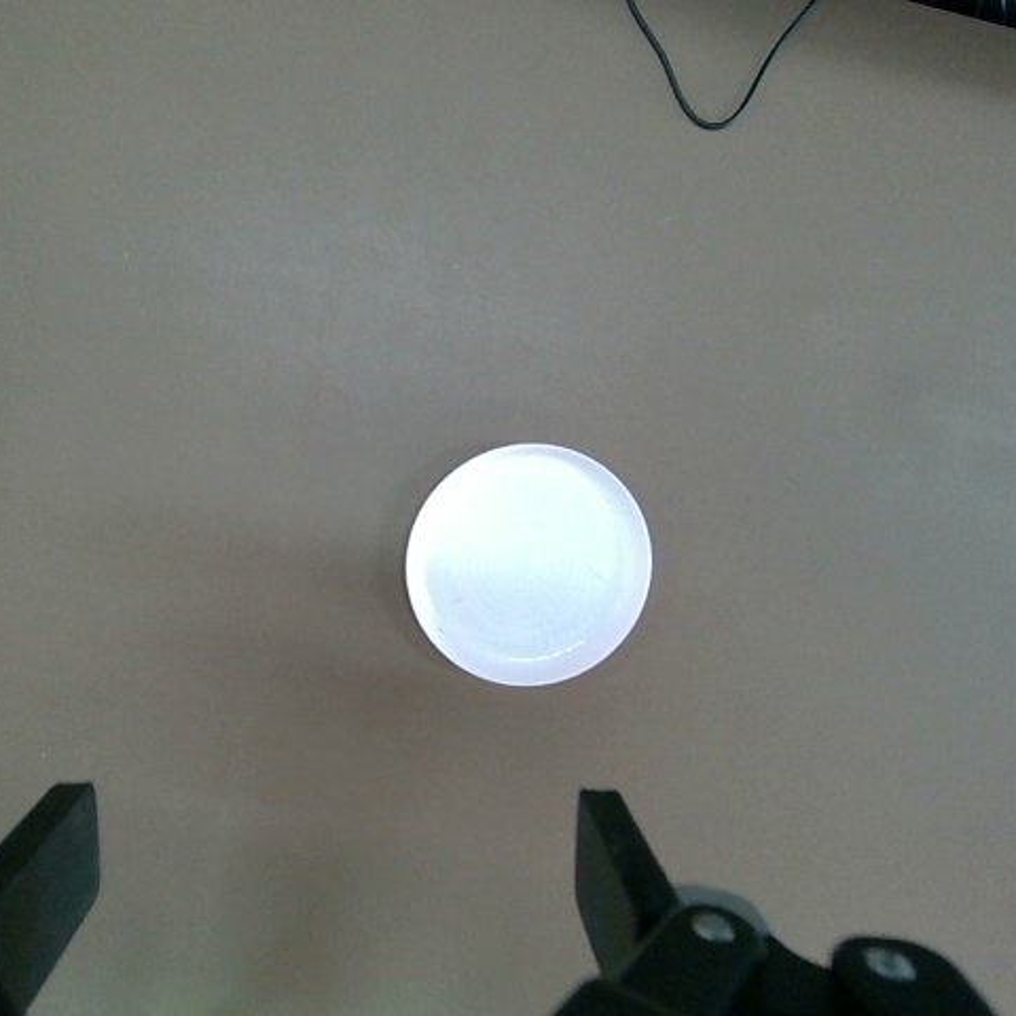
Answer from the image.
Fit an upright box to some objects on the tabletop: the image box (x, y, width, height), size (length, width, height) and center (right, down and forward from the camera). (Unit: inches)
1. white round lid: [406, 444, 246, 242]; [7.1, 6.9, 0.7]; [0.6, 1.7, 24.8] in

